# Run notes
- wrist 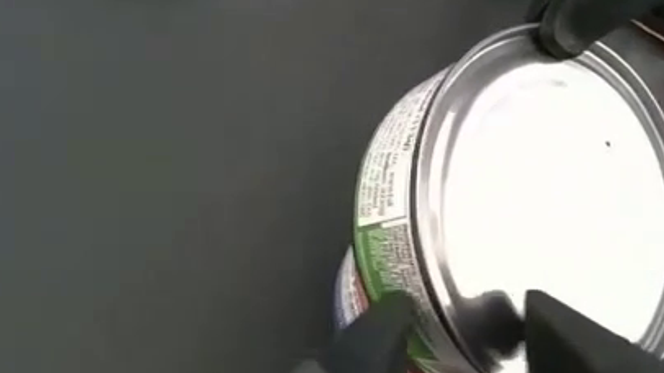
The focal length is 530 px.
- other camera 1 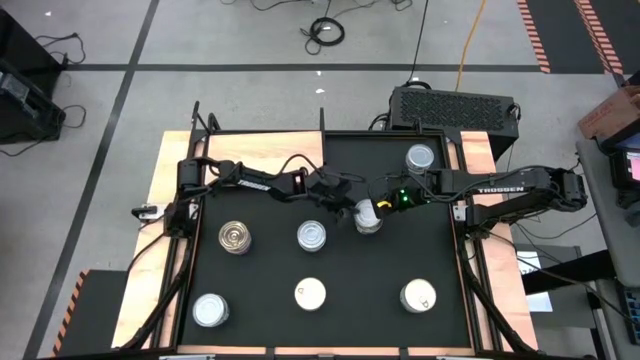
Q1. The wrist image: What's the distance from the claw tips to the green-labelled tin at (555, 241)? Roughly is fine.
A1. 30 mm

